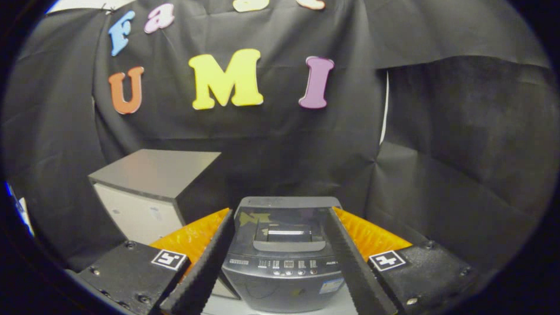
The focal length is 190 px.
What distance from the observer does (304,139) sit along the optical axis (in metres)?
0.955

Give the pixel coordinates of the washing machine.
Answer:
(282, 260)

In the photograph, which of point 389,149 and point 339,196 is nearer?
point 389,149

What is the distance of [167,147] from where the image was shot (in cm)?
93.2

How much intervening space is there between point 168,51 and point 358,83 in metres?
1.000

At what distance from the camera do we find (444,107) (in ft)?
1.471

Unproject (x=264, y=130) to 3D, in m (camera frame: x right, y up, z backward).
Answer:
(-0.075, 0.152, -0.915)

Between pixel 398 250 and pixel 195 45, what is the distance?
1061 mm

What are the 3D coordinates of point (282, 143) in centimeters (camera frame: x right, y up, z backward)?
(1.2, 8.3, -95.5)

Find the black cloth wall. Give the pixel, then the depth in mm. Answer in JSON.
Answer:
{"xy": [433, 130], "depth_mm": 525}

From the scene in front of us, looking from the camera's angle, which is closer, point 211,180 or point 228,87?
point 211,180

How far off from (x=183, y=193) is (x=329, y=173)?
80.9cm

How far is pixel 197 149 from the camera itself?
940 mm

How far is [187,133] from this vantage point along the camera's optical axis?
0.903m

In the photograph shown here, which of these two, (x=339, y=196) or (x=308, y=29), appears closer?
(x=308, y=29)

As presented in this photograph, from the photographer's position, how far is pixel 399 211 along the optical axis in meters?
0.702

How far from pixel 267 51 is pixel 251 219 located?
81.4 cm

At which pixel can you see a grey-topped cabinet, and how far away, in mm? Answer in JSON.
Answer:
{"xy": [150, 194], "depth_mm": 341}

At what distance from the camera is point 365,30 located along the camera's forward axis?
0.652 metres

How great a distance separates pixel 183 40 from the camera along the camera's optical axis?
2.299 ft
